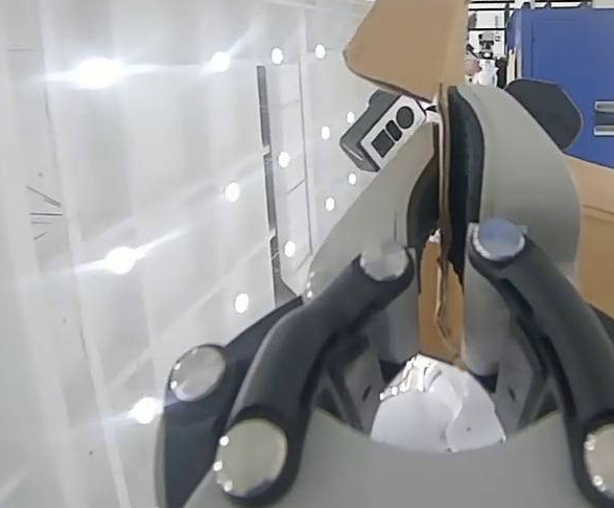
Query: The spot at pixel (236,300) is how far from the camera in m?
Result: about 5.79 meters
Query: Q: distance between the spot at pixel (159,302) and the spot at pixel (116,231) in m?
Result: about 0.78 meters
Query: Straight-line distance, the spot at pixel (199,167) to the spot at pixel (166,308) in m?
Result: about 1.32 meters
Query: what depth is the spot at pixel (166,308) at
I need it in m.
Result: about 4.97 meters
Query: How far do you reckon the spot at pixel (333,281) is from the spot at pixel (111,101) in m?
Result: about 4.63 meters
